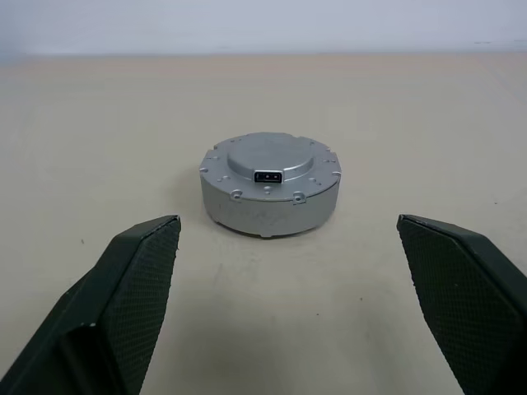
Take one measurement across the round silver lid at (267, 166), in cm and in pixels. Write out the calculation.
Real span ≈ 8.5 cm
Opposite edges: (201, 164), (340, 169)
Span in pixels = √((340 − 201)² + (169 − 164)²) = 139 px
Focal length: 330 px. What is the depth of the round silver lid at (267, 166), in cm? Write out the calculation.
Depth = focal length × real span ÷ span in pixels = 330 × 8.5 ÷ 139 = 20.2 cm
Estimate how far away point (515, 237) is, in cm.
19.1
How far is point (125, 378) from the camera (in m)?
0.060
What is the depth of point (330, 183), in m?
0.183
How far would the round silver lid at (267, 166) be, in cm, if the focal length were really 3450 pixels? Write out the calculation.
Depth = focal length × real span ÷ span in pixels = 3450 × 8.5 ÷ 139 = 211.0 cm
